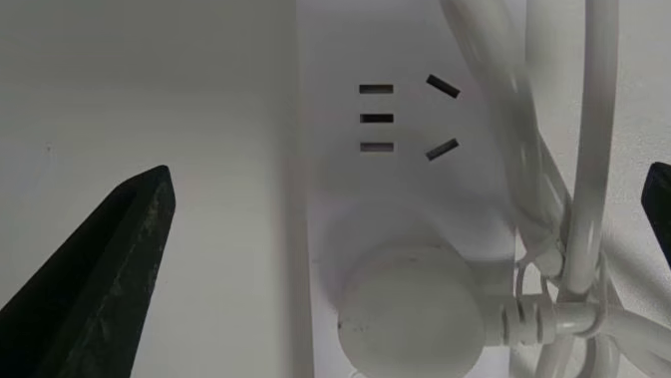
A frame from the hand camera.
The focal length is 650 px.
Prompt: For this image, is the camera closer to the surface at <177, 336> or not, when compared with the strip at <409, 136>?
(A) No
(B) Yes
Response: A

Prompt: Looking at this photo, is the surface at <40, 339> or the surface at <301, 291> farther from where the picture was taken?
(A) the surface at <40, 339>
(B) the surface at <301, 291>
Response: B

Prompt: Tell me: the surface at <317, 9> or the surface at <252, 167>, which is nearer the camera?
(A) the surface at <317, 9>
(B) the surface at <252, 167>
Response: A

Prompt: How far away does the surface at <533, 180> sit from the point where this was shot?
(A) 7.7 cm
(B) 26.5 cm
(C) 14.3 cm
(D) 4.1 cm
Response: C

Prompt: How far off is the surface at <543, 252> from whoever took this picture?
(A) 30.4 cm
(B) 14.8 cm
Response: B

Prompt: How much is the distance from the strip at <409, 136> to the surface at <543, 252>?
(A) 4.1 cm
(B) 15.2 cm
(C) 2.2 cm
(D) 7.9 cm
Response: A

